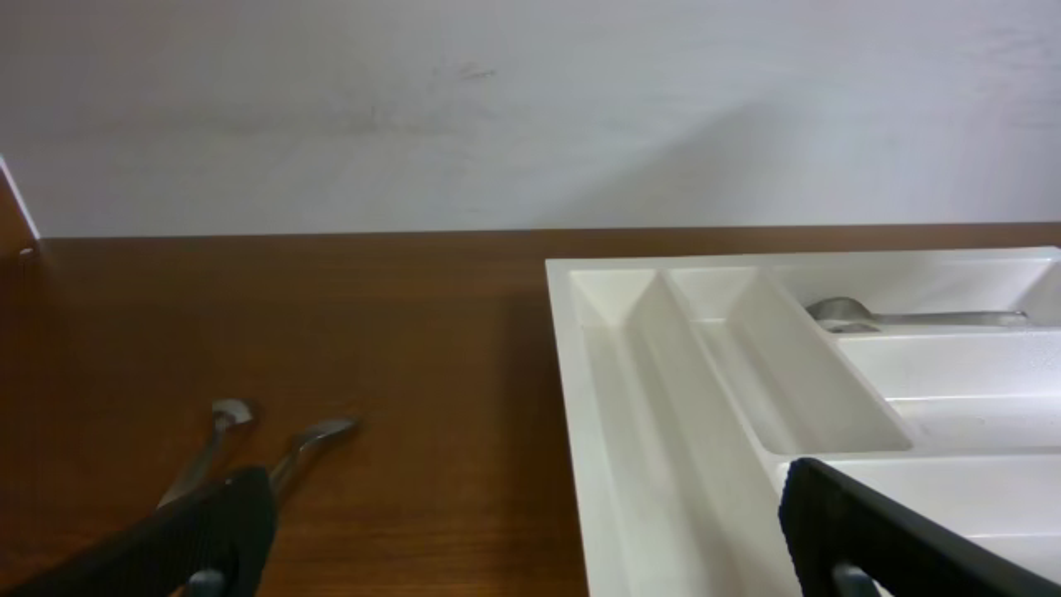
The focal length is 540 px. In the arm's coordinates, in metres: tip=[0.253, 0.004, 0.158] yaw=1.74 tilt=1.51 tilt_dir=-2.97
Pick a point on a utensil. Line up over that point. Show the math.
Utensil: at (234, 413)
Spot straight below the gripper: below the image
Error right in the image ≈ -0.196 m
Error up in the image ≈ 0.202 m
Image right, in the arm's axes = (cos(yaw), sin(yaw)) = (cos(1.74), sin(1.74)) = (-0.168, 0.986)
Image up, in the arm's axes = (-sin(yaw), cos(yaw)) = (-0.986, -0.168)
Move = error right × image right + error up × image up = -0.196 × (-0.168, 0.986) + 0.202 × (-0.986, -0.168) = (-0.166, -0.227) m
New position = tip + move = (0.253, 0.004) + (-0.166, -0.227) = (0.087, -0.223) m
Length of the move = √((-0.166)² + (-0.227)²) = 0.281 m
Lined up to begin with (within 0.02 m)? 0.281 ≥ 0.02, so no
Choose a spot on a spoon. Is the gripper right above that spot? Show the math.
Spoon: at (834, 309)
Spot straight below the gripper: below the image
Error right in the image ≈ 0.247 m
Error up in the image ≈ 0.312 m
Image right, in the arm's axes = (cos(yaw), sin(yaw)) = (cos(1.74), sin(1.74)) = (-0.168, 0.986)
Image up, in the arm's axes = (-sin(yaw), cos(yaw)) = (-0.986, -0.168)
Move = error right × image right + error up × image up = 0.247 × (-0.168, 0.986) + 0.312 × (-0.986, -0.168) = (-0.349, 0.191) m
New position = tip + move = (0.253, 0.004) + (-0.349, 0.191) = (-0.096, 0.195) m
Length of the move = √((-0.349)² + 0.191²) = 0.398 m
Lined up (within 0.02 m)? 0.398 ≥ 0.02, so no
